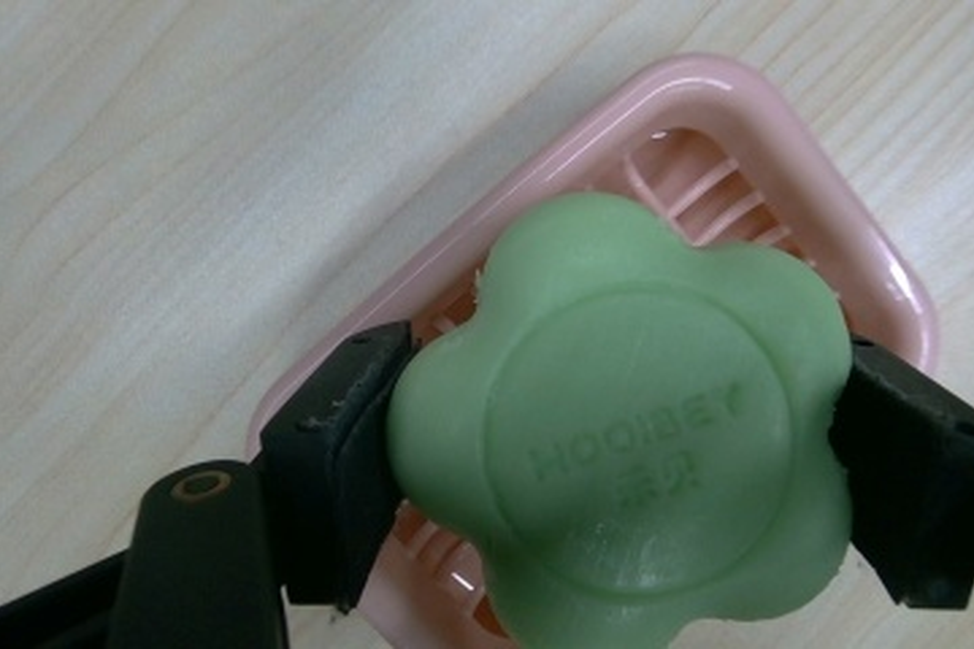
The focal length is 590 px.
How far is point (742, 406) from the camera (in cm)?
7.4
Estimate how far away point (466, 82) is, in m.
0.13
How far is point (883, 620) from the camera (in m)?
0.15
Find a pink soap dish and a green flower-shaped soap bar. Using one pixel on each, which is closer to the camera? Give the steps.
Pink soap dish: at (696, 144), depth ~ 12.4 cm
Green flower-shaped soap bar: at (610, 420), depth ~ 7.4 cm
Comparison: 7.4 < 12.4
Closer to the camera: green flower-shaped soap bar
